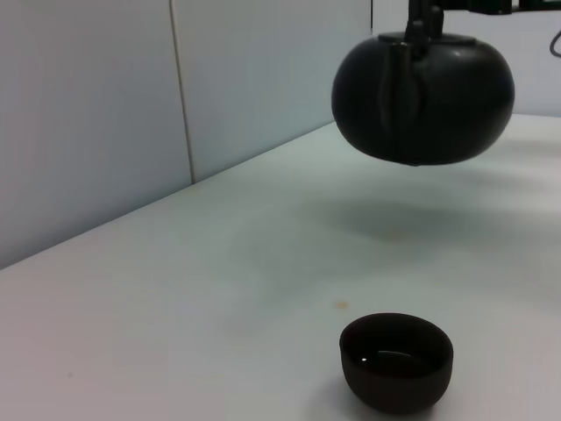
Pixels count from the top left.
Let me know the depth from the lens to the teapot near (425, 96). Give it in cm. Somewhere near 32.1 centimetres.
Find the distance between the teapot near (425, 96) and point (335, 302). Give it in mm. approx 136 millimetres
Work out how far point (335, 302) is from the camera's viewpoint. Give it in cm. It's about 33.1 centimetres away.
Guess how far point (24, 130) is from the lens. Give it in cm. Estimated at 40.3 centimetres.
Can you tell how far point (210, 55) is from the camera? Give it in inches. Depth: 21.1 inches.
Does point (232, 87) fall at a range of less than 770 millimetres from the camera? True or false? True.
